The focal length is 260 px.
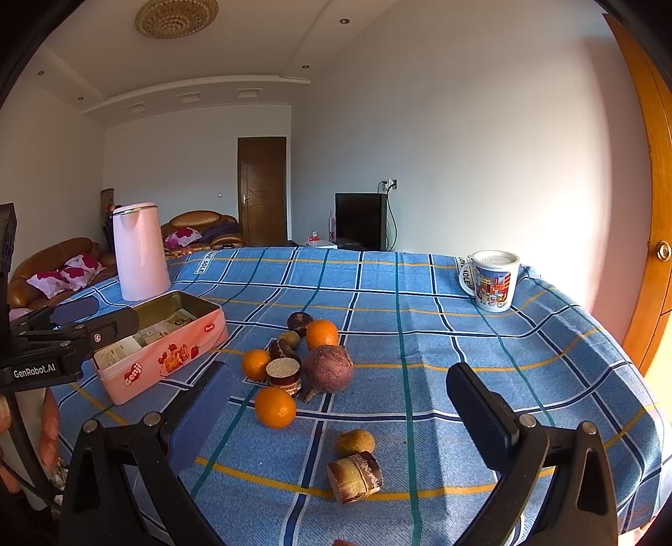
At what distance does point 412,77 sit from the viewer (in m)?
1.297

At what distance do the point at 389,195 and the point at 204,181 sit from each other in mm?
3401

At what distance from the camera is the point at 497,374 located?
259 mm

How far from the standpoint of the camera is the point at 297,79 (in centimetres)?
284.5

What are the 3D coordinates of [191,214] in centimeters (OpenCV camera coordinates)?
(-234.6, -119.3, 349.8)

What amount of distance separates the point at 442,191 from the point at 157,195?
14.032ft

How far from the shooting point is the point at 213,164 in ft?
11.989

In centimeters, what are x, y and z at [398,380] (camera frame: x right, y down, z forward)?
(6.4, 9.8, 26.1)

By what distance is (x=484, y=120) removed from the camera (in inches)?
38.06

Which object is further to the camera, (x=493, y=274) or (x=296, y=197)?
(x=296, y=197)

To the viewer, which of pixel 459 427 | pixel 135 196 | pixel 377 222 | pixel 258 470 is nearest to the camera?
pixel 258 470

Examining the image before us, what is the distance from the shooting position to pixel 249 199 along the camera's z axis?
4.197 metres

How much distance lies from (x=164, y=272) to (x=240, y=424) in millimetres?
485

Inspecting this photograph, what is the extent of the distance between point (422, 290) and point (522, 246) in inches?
33.79

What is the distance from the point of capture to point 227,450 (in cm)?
17.1

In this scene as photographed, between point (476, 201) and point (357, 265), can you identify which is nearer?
point (357, 265)

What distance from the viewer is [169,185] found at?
339.2 cm
